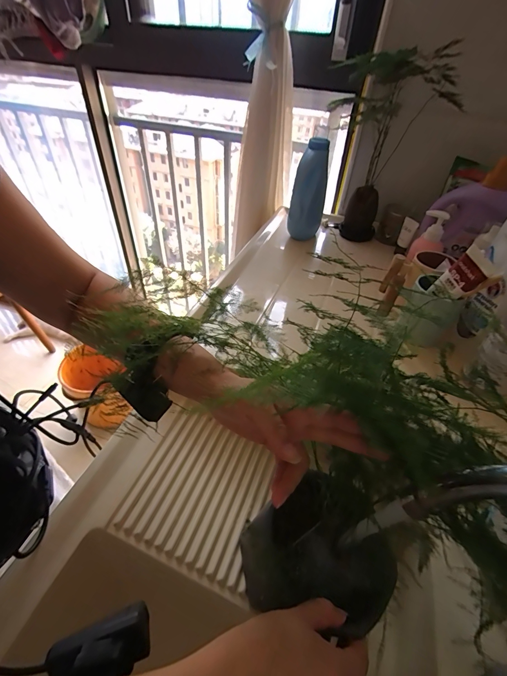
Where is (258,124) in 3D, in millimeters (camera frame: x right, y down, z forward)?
(14, -585, 850)

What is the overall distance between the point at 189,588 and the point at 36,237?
417mm

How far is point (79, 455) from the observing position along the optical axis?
0.71m

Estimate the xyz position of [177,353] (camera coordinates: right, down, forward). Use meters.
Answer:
(-0.076, 0.016, 0.312)

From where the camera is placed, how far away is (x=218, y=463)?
46.9 centimetres

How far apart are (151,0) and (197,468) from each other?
4.103ft

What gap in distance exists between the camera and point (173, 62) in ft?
3.21

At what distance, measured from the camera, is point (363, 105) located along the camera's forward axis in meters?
0.77

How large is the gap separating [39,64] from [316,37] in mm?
941

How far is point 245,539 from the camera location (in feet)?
1.34

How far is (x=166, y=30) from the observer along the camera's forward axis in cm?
92.6

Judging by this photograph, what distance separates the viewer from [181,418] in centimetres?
48.8

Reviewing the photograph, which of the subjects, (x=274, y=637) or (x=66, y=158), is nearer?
(x=274, y=637)

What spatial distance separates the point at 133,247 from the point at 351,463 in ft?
4.50

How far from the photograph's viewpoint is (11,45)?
38.93 inches

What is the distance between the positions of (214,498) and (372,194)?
0.79 meters

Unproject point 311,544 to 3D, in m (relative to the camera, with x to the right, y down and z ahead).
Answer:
(0.065, 0.230, 0.345)

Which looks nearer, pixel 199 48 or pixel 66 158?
pixel 199 48

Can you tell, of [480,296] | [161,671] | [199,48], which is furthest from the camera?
[199,48]

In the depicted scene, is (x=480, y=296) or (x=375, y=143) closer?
(x=480, y=296)

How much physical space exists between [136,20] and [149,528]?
1.30 m

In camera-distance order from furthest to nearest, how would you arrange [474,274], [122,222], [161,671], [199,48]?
[122,222] > [199,48] > [474,274] > [161,671]

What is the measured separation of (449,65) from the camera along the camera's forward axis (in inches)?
23.78
